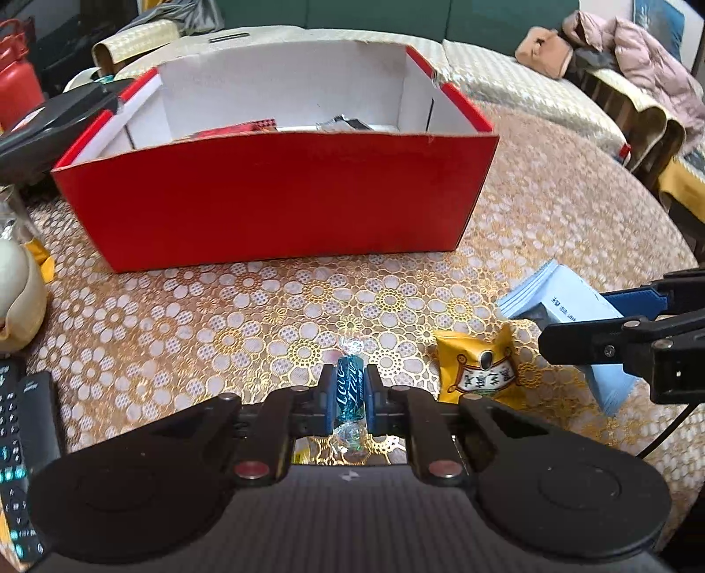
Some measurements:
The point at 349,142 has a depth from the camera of 15 cm.
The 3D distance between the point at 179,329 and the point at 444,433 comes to 18 cm.
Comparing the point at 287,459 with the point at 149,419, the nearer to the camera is the point at 287,459.
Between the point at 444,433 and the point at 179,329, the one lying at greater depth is the point at 179,329.
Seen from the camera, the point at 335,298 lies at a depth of 22 cm.
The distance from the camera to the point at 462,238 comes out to 26 cm.
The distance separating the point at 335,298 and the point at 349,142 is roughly 10 cm.
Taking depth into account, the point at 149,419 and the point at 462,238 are 26 cm apart.
